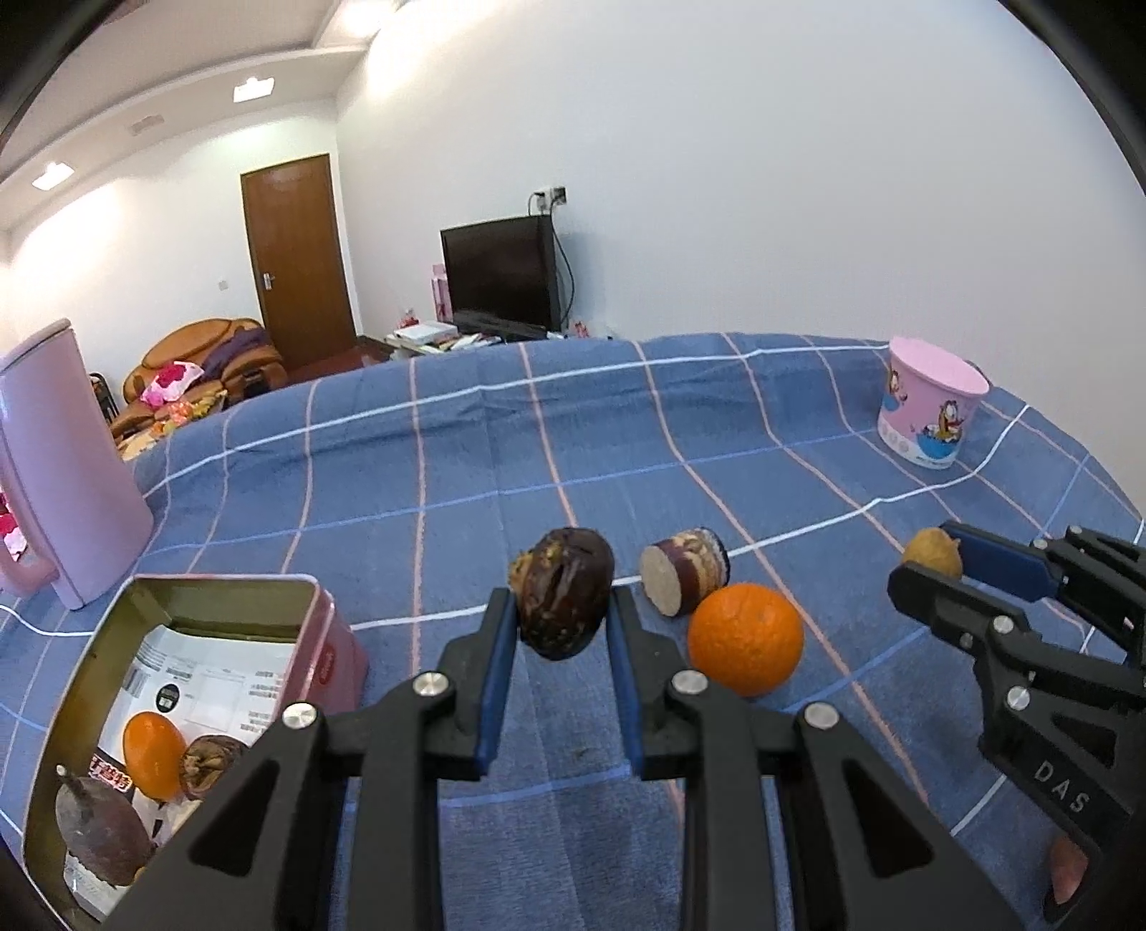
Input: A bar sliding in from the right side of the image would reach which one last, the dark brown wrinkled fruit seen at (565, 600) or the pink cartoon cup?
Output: The dark brown wrinkled fruit
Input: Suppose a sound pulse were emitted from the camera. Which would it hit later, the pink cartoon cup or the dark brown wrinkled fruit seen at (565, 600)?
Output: The pink cartoon cup
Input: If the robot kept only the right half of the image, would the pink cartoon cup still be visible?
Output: Yes
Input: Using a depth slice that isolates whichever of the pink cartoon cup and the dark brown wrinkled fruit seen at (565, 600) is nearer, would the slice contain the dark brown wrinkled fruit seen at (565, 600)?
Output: Yes
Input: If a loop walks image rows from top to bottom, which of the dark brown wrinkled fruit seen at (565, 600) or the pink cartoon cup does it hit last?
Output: The dark brown wrinkled fruit
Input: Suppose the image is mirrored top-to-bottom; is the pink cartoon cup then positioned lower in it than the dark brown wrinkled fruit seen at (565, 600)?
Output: Yes
